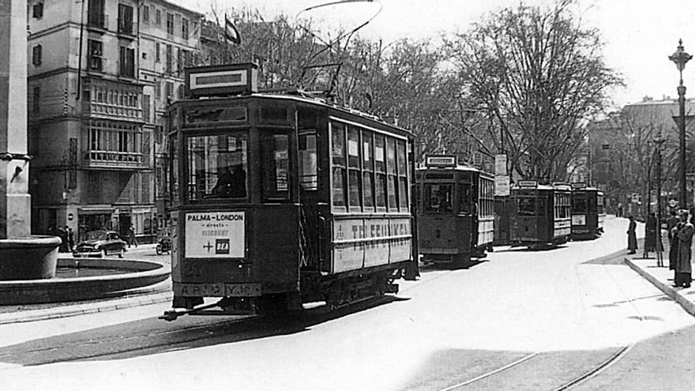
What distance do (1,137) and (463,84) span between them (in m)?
35.0

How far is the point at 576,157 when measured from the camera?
54906mm

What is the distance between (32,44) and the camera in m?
53.0

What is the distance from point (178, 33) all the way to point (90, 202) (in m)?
15.5

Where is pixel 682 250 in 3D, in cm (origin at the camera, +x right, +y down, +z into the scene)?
(693, 114, 1692)

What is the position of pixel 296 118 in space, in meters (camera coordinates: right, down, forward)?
(-0.72, -1.09, 11.63)

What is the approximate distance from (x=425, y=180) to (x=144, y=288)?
10612 millimetres

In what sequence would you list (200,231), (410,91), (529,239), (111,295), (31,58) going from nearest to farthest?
(200,231) < (111,295) < (529,239) < (410,91) < (31,58)

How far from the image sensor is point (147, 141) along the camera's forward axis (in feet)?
185

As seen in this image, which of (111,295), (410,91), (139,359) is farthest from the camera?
(410,91)

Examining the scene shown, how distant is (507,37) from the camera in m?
47.8

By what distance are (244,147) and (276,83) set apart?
26.1 m

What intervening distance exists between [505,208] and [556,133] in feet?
25.7

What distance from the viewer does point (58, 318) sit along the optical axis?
13602 mm

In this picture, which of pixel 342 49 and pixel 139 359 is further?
pixel 342 49

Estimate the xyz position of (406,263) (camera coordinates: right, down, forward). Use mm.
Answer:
(1164, 1344, 16188)

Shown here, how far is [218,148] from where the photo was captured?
11398mm

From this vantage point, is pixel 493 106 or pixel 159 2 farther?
pixel 159 2

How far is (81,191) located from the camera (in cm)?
5066

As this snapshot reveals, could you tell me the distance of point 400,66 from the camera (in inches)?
1714

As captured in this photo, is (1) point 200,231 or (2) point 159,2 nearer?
(1) point 200,231

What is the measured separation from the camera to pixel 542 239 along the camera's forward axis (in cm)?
3638

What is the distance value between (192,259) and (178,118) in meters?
1.99
